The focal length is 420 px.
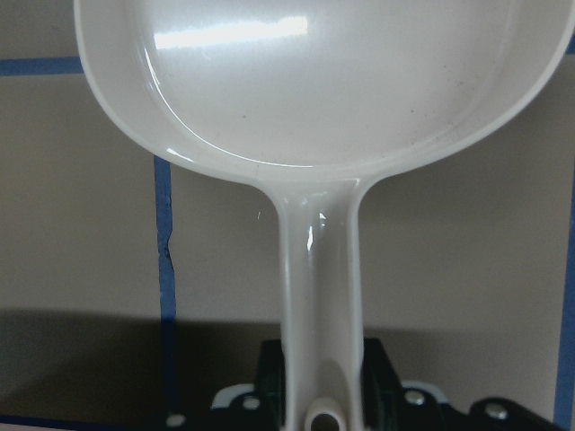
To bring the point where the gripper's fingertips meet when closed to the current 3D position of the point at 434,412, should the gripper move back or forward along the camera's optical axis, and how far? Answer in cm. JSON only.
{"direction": "back", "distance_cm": 5.2}

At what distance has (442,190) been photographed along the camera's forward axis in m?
0.235

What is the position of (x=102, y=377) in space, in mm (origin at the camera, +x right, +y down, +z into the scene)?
(-123, 107, 274)

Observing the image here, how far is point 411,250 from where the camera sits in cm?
24.1

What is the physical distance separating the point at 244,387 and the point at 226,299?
0.141 metres

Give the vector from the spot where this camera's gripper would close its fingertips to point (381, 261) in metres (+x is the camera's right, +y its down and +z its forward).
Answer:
(0.042, -0.031, 0.084)

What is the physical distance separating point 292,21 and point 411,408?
0.189 meters

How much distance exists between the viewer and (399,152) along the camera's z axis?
208mm

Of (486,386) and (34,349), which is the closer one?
(486,386)

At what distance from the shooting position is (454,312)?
242mm

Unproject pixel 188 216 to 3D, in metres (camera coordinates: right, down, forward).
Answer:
(-0.062, 0.001, 0.255)

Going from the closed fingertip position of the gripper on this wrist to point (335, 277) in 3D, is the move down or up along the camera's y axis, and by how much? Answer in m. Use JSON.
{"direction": "up", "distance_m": 0.035}

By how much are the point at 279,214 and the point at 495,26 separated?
0.474ft

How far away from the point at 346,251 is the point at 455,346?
0.136 m

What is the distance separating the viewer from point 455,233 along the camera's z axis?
23.7cm

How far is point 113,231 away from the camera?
263mm

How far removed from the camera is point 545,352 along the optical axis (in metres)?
0.238

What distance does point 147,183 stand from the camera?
25.6 cm

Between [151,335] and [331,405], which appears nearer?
[331,405]

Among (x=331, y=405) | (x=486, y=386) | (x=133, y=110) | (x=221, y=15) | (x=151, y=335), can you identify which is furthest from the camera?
(x=151, y=335)

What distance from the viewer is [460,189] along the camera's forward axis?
23.4cm

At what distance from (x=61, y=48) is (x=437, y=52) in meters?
0.219

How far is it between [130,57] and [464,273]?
0.715 ft

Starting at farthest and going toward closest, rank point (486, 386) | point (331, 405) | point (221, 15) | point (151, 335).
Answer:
point (151, 335) > point (486, 386) > point (221, 15) > point (331, 405)

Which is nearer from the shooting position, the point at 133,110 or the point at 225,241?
the point at 133,110

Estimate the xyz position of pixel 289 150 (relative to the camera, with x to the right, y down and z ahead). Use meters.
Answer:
(0.000, -0.034, 0.219)

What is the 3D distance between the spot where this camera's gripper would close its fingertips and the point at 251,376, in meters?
0.115
